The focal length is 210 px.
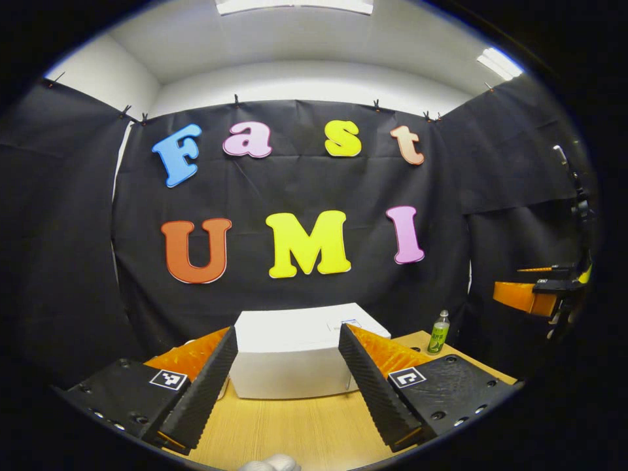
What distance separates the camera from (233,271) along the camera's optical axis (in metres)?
0.758

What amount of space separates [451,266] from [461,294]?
19.7cm

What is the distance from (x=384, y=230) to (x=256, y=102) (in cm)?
95.0

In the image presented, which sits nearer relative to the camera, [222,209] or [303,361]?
[303,361]

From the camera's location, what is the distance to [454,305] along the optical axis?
831 millimetres

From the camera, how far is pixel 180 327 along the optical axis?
0.661m

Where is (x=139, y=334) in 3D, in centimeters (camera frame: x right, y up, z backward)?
(-76.2, -50.8, -58.3)

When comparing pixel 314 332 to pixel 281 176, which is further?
pixel 281 176

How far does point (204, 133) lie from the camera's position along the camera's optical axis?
2.498ft

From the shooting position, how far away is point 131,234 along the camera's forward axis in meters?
0.619

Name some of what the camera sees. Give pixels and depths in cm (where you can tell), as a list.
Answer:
- white microwave [294,357]: 37.9 cm
- green bottle [437,331]: 53.3 cm
- wooden table [294,425]

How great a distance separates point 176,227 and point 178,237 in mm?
50

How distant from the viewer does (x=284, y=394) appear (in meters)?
0.381

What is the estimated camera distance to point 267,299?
30.91 inches

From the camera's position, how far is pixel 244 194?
79.4cm

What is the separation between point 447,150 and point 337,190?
793mm

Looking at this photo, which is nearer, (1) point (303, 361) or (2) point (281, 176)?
(1) point (303, 361)

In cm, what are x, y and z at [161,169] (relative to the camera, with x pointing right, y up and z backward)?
(-66.3, 34.1, -69.8)
